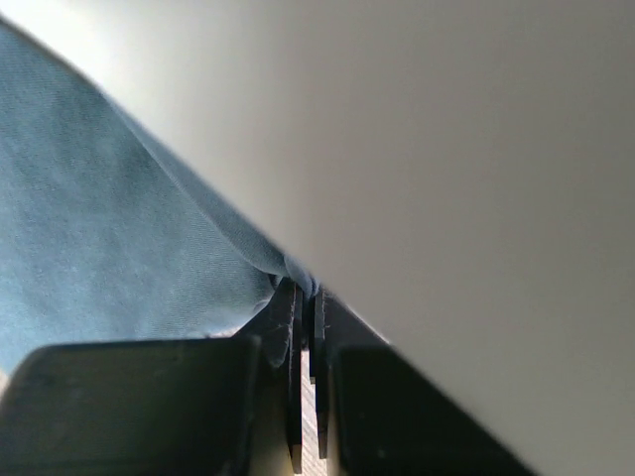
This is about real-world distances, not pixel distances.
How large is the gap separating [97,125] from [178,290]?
0.246ft

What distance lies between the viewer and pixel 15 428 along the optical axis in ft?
0.098

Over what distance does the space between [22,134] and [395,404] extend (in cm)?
17.3

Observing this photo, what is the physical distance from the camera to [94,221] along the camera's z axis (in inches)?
6.40

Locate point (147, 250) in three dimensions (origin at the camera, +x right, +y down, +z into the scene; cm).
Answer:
(-7.4, 0.6, 16.8)

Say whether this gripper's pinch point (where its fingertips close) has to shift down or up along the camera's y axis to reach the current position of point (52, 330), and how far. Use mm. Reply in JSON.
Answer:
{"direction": "down", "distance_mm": 24}

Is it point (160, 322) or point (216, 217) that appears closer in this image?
point (216, 217)

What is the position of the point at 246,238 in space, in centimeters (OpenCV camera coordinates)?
(-2.5, 0.0, 13.4)

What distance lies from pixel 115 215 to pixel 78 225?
0.61 inches

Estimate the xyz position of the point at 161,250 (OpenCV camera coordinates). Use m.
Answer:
(-0.068, 0.006, 0.167)

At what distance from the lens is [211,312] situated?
173 millimetres

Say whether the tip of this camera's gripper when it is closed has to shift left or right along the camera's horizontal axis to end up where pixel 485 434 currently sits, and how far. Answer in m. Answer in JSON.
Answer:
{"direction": "right", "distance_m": 0.016}

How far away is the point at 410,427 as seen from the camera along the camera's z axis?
30 millimetres

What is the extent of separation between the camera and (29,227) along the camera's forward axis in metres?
0.156

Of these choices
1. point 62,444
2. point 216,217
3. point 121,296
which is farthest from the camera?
point 121,296

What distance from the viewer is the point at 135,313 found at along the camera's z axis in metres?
0.176

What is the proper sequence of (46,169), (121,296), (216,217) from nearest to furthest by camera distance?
(216,217) < (46,169) < (121,296)

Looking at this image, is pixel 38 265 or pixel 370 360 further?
pixel 38 265

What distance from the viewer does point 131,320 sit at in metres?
0.177

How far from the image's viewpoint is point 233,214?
13.1cm

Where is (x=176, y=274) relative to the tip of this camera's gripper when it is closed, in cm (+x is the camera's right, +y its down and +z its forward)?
(-6.0, -0.2, 2.0)

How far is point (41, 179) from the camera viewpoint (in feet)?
0.502

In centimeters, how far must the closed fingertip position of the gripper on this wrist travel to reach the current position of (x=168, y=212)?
6.9

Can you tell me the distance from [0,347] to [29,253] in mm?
45

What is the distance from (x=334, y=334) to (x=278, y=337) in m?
0.013

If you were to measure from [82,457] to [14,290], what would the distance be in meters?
0.172

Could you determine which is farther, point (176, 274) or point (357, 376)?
point (176, 274)
